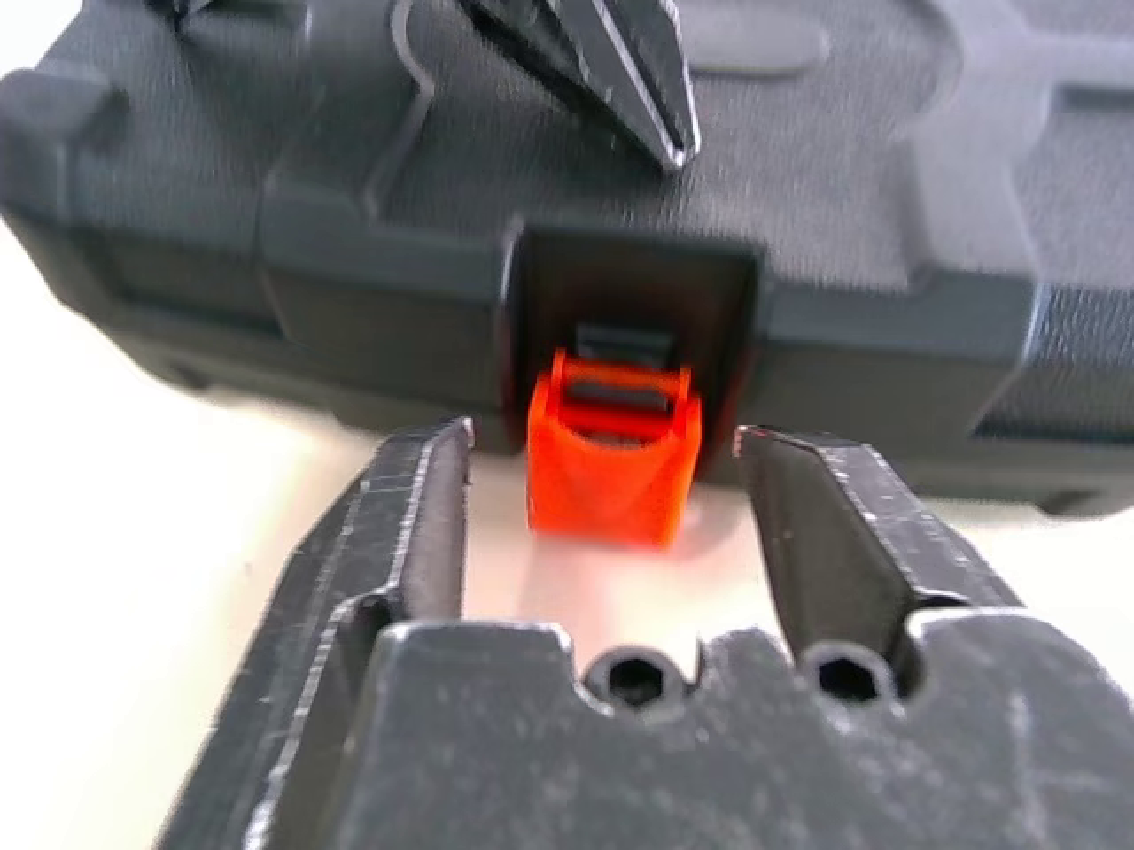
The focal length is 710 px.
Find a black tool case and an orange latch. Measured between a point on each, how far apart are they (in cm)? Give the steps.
Black tool case: at (853, 247), depth: about 10.3 cm
Orange latch: at (610, 445), depth: about 12.0 cm
Offset across the image: about 4.5 cm
Depth offset = 12.0 - 10.3 = 1.7 cm
Distance = sqrt(offset across the image^2 + depth offset^2) = sqrt(4.5^2 + 1.7^2) = 4.8 cm
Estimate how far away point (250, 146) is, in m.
0.115
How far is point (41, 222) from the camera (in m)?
0.114
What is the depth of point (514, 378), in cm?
11.9
